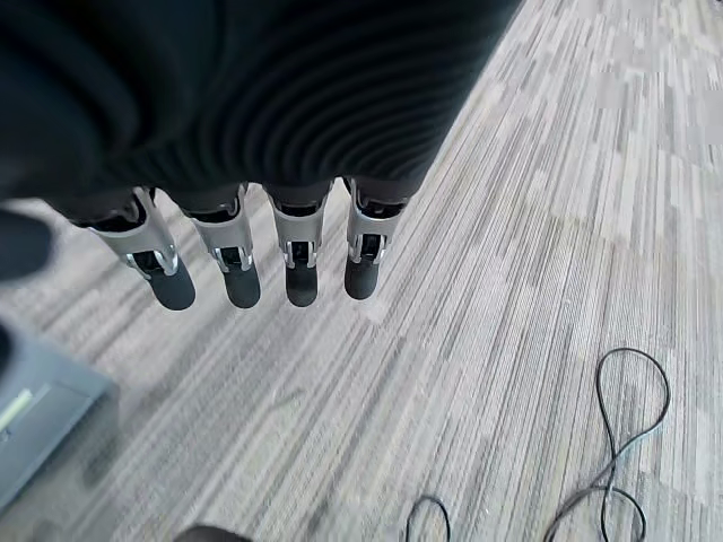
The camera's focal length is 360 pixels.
**Question:** I'd like the distance from the camera to the spot at <41, 295>.
Options: 0.155 m | 0.560 m | 0.294 m
**Answer:** 0.560 m

**Question:** please estimate depth for the spot at <233, 177>
Options: 0.038 m | 0.023 m | 0.062 m
**Answer:** 0.062 m

**Question:** Estimate the camera's range to the spot at <327, 248>.
Options: 0.668 m | 1.439 m | 6.681 m | 3.101 m
**Answer:** 0.668 m

**Question:** How far is the spot at <625, 330> from me, looking through this camera?
Options: 0.641 m | 0.922 m
**Answer:** 0.641 m

**Question:** What's the straight distance from the spot at <625, 330> over to the spot at <608, 439>?
Options: 0.677 m | 0.124 m | 0.218 m | 0.384 m
**Answer:** 0.218 m

**Question:** Which is further off, the spot at <340, 193> or the spot at <608, 439>?
Options: the spot at <608, 439> | the spot at <340, 193>
**Answer:** the spot at <340, 193>

**Question:** The spot at <486, 368> — depth?
Options: 0.260 m | 1.247 m | 0.570 m | 2.729 m
**Answer:** 0.570 m

